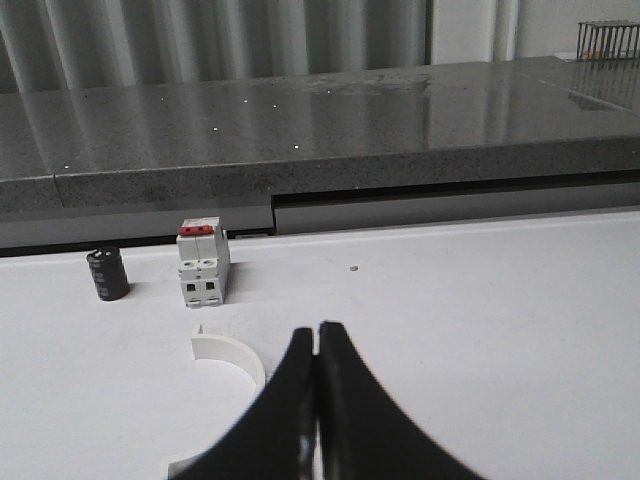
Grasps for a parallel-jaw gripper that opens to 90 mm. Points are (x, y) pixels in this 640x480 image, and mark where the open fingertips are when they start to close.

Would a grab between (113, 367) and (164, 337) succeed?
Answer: No

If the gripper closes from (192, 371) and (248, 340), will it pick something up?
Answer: Yes

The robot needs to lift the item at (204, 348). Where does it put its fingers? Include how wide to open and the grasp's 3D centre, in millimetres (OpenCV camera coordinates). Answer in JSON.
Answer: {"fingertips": [[197, 375], [256, 339]], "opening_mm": 57, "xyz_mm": [-71, 103, 397]}

